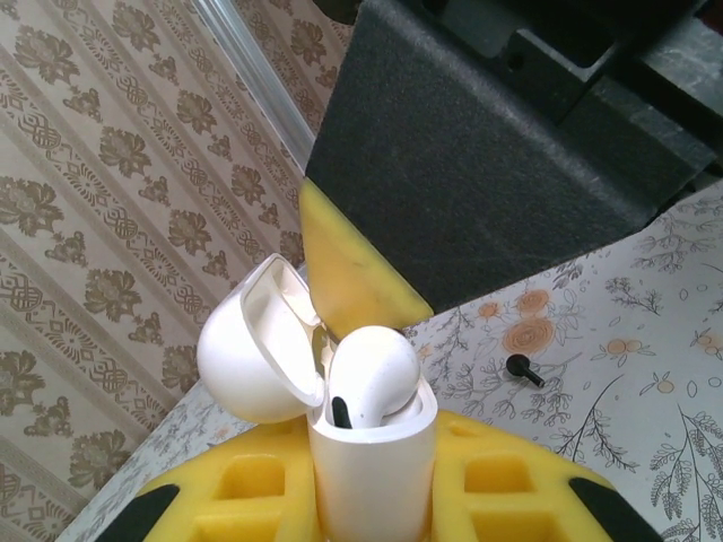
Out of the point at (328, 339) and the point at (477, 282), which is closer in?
For the point at (328, 339) versus the point at (477, 282), closer to the camera is the point at (477, 282).

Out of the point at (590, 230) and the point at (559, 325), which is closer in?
For the point at (590, 230) versus the point at (559, 325), closer to the camera is the point at (590, 230).

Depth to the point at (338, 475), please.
The distance between the lens and the point at (338, 475) is 65 mm.

